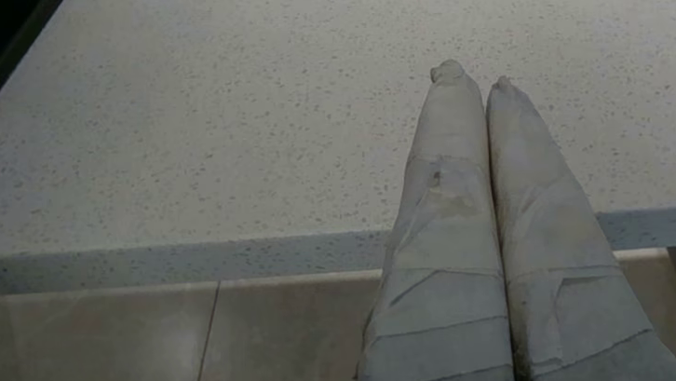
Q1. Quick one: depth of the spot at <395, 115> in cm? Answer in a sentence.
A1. The picture puts the spot at <395, 115> at a depth of 38.1 cm.

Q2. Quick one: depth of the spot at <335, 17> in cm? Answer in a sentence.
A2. The picture puts the spot at <335, 17> at a depth of 46.4 cm.

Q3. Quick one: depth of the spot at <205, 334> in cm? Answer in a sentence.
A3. The picture puts the spot at <205, 334> at a depth of 137.8 cm.

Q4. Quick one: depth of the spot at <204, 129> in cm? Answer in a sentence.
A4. The picture puts the spot at <204, 129> at a depth of 40.1 cm.

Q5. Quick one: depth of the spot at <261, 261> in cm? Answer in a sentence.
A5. The picture puts the spot at <261, 261> at a depth of 34.6 cm.

